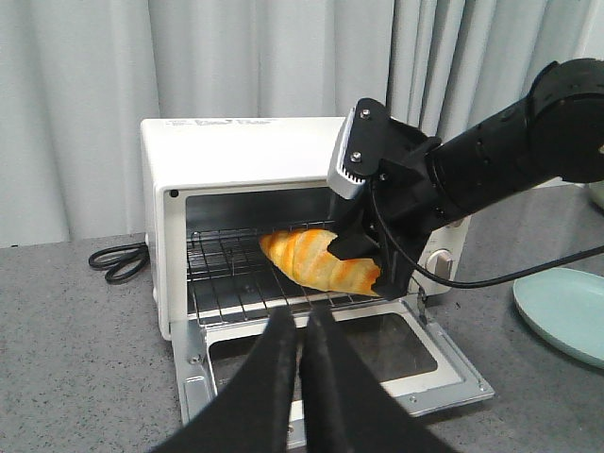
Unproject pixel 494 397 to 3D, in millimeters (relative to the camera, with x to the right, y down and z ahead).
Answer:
(199, 198, 489)

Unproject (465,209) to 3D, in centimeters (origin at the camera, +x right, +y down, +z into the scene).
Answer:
(11.5, 0.2, 32.8)

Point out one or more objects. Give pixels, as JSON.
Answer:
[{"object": "black power cord", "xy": [118, 265]}]

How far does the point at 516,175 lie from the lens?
298 mm

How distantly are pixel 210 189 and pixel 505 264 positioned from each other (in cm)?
52.3

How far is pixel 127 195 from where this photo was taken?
0.687 meters

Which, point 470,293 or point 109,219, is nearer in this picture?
point 470,293

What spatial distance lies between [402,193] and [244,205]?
302 millimetres

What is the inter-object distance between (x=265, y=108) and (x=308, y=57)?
102mm

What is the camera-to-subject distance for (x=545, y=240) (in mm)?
820

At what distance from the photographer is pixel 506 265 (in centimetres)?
73.4

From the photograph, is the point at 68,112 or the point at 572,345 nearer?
the point at 572,345

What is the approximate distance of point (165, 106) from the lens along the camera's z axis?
683 millimetres

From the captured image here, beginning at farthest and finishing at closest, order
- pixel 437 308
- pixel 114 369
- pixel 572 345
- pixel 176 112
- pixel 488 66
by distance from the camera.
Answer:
pixel 488 66 > pixel 176 112 > pixel 437 308 > pixel 572 345 > pixel 114 369

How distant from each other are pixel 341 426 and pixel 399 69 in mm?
796

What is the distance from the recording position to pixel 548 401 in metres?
0.491

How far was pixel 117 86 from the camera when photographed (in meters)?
0.616

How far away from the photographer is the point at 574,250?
0.797m
